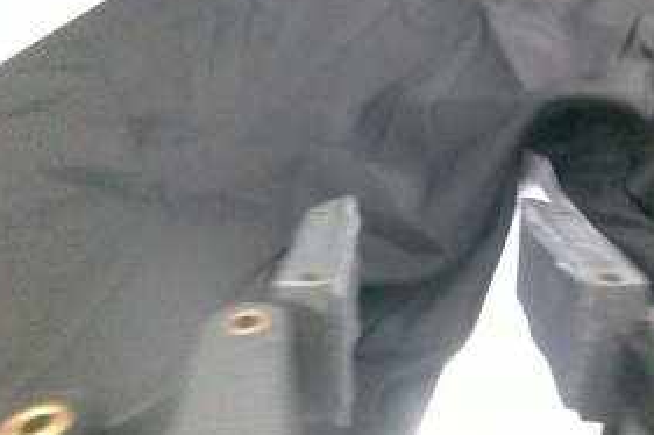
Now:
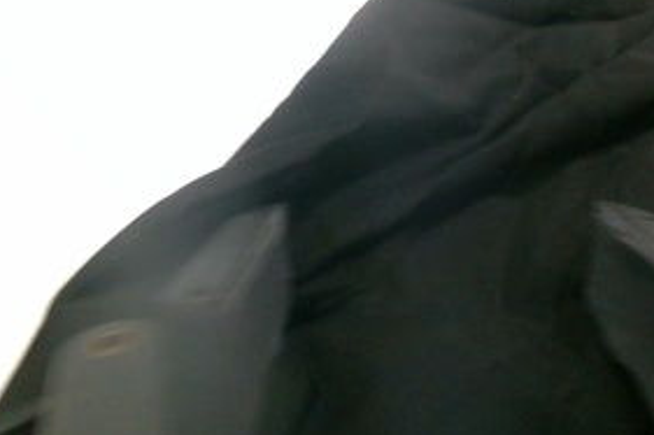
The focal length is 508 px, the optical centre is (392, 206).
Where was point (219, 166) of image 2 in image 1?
out of view
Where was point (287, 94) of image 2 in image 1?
out of view
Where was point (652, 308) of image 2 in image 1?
on the gripper
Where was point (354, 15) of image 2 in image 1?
out of view
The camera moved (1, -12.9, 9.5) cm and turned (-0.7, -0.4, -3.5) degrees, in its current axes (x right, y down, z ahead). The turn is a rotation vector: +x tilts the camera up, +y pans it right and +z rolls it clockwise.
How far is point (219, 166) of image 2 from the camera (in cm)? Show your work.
In image 1: out of view, so can't triangulate
Depth ≈ 11.0 cm
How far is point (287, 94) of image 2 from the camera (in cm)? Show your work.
In image 1: out of view, so can't triangulate
Depth ≈ 12.4 cm
